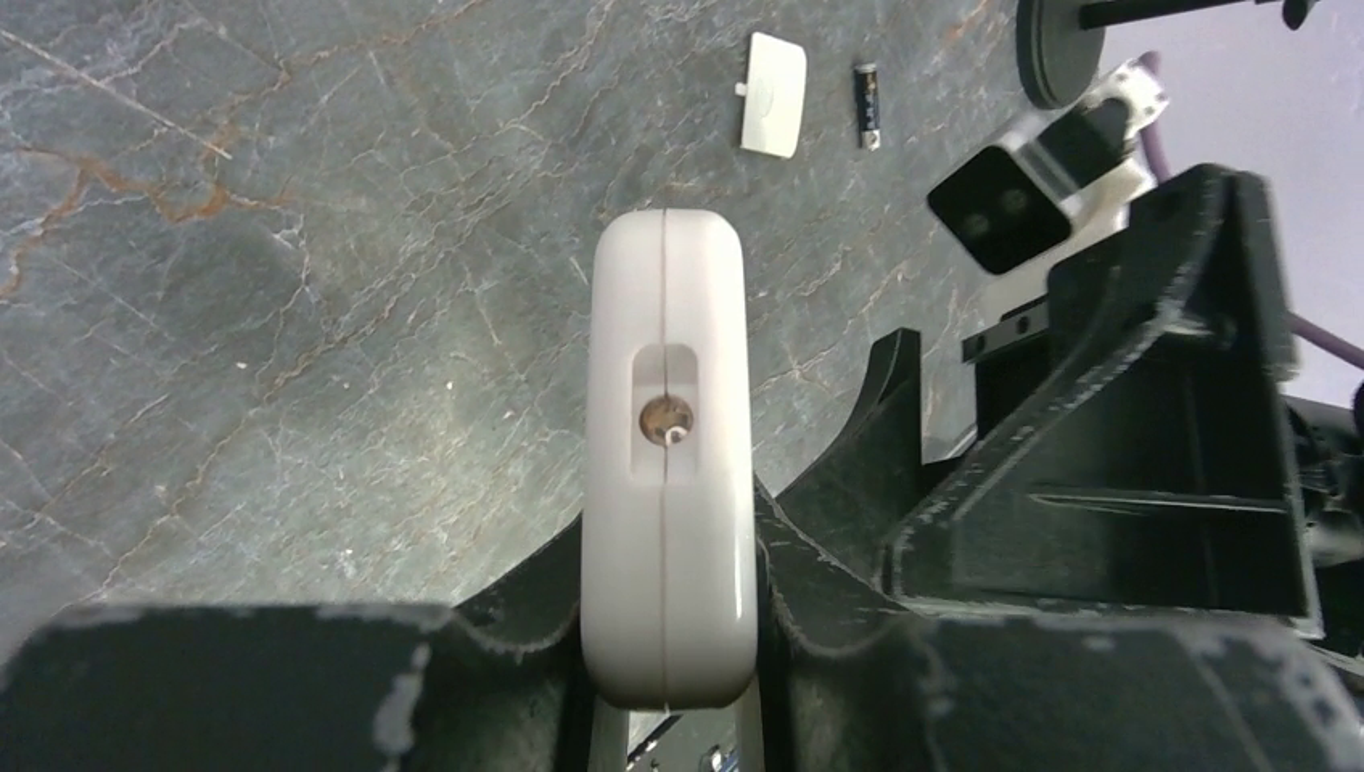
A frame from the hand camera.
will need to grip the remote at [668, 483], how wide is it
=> 2 cm.
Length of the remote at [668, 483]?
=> 5 cm.
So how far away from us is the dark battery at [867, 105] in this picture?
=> 36 cm.
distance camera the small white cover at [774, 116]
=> 32 cm.
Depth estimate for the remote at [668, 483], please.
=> 7 cm.
